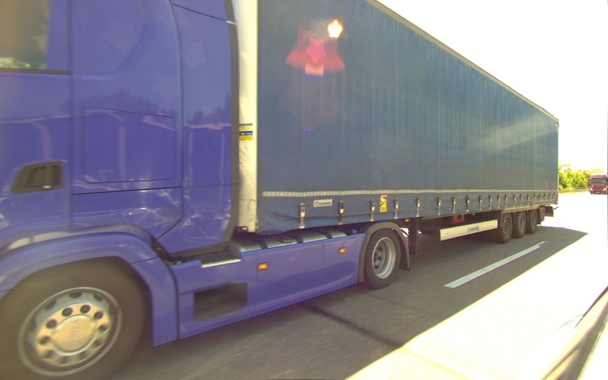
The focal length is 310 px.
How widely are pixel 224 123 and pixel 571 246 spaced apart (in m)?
8.92

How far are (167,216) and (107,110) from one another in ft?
2.96

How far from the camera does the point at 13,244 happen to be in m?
2.04

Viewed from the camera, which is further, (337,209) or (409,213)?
(409,213)

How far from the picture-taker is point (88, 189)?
7.52 feet

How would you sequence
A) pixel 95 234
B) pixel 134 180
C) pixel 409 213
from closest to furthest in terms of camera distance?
pixel 95 234 → pixel 134 180 → pixel 409 213

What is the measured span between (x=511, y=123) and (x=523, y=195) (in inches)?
81.9

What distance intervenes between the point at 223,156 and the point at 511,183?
813 centimetres

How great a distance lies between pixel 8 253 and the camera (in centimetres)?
200

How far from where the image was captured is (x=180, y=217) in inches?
106

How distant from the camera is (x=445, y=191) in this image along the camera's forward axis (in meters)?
5.80

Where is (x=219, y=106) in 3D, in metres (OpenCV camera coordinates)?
(-0.75, -0.72, 2.93)

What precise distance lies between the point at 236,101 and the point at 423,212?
3.69m

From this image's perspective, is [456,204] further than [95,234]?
Yes

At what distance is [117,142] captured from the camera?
7.81 ft

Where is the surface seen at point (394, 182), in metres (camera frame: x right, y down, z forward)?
(1.41, -0.06, 4.68)

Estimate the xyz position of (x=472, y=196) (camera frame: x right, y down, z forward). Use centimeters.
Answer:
(361, 21, 657)

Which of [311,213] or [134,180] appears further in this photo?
[311,213]

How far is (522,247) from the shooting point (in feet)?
24.5

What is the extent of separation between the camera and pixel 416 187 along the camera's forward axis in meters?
5.14

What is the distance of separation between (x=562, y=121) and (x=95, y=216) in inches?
599

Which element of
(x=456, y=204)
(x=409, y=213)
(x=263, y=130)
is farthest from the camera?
(x=456, y=204)

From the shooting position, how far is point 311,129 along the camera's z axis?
3.61 meters
